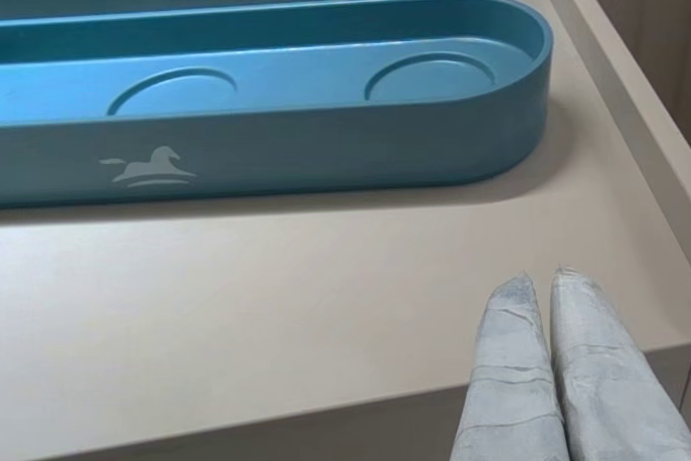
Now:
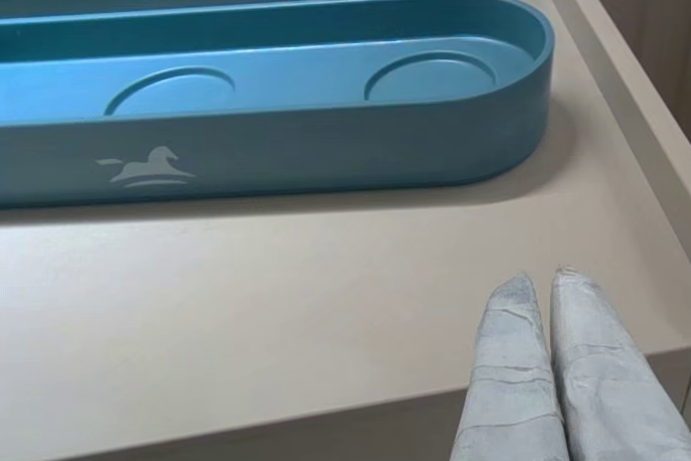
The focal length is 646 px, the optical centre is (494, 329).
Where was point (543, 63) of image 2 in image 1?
[542, 64]
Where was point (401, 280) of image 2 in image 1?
[402, 278]
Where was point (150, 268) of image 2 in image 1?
[152, 267]
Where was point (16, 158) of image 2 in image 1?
[19, 158]
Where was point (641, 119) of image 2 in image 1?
[639, 119]
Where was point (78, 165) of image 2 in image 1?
[81, 165]
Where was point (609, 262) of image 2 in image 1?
[607, 260]
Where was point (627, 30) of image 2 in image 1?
[625, 32]
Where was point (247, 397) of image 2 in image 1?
[250, 393]
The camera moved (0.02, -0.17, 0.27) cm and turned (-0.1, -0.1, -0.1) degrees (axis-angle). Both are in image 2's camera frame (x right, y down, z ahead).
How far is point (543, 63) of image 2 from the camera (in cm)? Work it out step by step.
Match in image 1: (542, 64)
Lens distortion: small
Without the rotation = (542, 64) rotated by (0.1, 0.1, 0.1) degrees = (544, 63)
Disparity in x = 544 - 543 = 1 px, too small to triangulate
Depth ≈ 31.4 cm
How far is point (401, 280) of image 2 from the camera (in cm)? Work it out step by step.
Match in image 1: (402, 278)
Lens distortion: small
Without the rotation = (402, 278) rotated by (0.1, 0.1, 0.1) degrees = (403, 277)
Disparity in y = 277 - 280 = -3 px, too small to triangulate
Depth ≈ 29.8 cm
